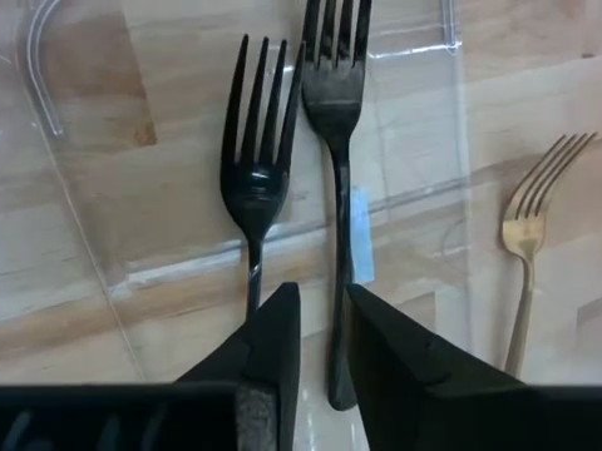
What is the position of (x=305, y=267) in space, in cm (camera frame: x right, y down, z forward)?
(0.2, 1.6, 15.9)

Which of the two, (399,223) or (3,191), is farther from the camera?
(399,223)

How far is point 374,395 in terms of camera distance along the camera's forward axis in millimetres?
80

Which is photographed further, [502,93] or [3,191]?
[502,93]

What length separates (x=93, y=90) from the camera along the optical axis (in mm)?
118

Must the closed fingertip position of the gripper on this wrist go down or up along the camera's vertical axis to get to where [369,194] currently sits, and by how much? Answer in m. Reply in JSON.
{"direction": "up", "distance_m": 0.032}

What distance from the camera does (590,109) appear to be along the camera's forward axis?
19.2 centimetres

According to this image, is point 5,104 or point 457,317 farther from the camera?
point 457,317

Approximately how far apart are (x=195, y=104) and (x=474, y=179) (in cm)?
12.1

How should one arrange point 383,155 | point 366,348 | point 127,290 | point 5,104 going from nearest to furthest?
point 366,348 < point 5,104 < point 127,290 < point 383,155

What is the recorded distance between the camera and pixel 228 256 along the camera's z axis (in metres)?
0.147

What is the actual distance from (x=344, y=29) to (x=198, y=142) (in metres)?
0.061

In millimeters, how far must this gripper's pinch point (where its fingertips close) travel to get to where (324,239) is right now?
51

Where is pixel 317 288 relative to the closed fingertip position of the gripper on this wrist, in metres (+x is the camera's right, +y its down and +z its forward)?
(0.001, 0.005, 0.054)

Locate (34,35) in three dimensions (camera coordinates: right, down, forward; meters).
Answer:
(-0.074, -0.053, 0.109)

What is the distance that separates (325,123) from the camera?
0.462 feet

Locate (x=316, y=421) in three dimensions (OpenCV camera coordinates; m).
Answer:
(0.007, 0.089, 0.182)

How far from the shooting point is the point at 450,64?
0.522ft

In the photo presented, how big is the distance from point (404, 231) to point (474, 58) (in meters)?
0.073

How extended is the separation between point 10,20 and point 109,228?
2.49 inches

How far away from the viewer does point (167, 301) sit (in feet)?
0.470

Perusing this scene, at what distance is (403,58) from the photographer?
0.151 meters

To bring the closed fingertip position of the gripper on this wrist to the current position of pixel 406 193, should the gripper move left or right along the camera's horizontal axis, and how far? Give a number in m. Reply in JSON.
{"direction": "right", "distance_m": 0.037}

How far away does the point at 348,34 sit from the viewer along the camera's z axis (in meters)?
0.135

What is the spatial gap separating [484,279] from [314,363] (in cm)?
9.2

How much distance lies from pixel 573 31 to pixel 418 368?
0.602 ft

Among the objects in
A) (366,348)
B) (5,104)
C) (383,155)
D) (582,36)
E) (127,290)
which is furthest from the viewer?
(582,36)
